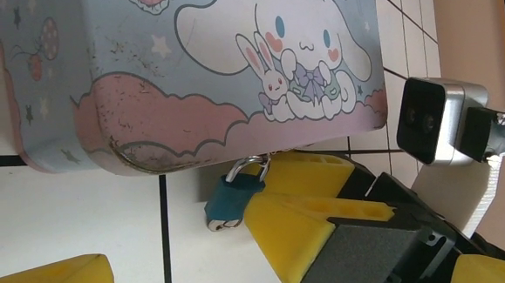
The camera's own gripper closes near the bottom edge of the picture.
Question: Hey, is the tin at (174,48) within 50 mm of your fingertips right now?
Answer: No

